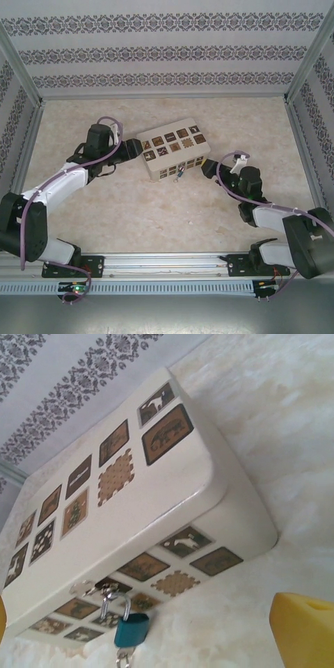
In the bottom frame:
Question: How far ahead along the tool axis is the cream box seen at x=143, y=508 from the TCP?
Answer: The cream box seen at x=143, y=508 is 3.0 in ahead.

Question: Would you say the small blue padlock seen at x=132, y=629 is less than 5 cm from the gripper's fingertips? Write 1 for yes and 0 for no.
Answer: 0

